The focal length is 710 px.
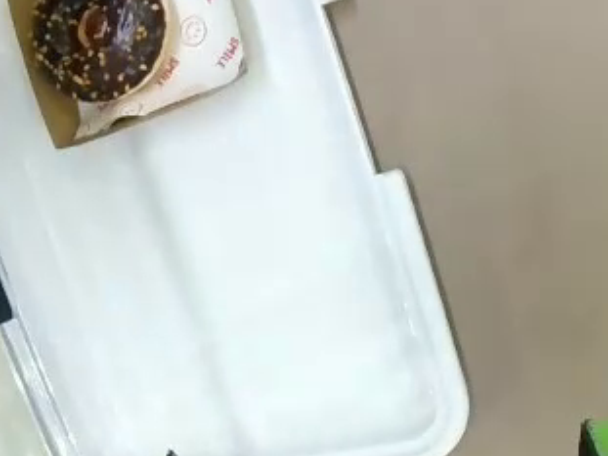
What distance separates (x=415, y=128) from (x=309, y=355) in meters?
0.155

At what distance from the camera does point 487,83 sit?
38.3 cm

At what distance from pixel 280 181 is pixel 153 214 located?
0.090 m

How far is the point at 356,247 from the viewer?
417 mm

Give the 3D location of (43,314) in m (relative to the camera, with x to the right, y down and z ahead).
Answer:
(-0.190, 0.062, 0.493)

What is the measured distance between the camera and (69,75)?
41.8 centimetres

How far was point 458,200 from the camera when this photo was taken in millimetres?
403

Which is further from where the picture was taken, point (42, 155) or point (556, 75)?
point (42, 155)

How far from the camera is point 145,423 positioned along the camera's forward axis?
48.8 centimetres

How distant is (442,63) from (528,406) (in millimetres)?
215

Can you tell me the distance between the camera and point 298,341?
1.447 ft

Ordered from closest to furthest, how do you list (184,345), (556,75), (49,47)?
1. (556,75)
2. (49,47)
3. (184,345)

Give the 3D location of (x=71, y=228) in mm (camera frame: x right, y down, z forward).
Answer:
(-160, -1, 472)

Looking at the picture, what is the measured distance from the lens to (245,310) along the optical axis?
446mm

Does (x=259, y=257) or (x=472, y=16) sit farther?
(x=259, y=257)

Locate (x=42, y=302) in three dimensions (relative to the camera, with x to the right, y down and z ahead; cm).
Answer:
(-19.1, 5.3, 49.1)

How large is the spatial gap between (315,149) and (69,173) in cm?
17.3

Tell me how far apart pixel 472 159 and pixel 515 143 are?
0.086 feet

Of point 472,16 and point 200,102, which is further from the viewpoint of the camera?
point 200,102

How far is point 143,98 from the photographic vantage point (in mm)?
419

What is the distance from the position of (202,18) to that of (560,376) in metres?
0.306

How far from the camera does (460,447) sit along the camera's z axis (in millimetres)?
437

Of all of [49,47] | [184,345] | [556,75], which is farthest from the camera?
[184,345]
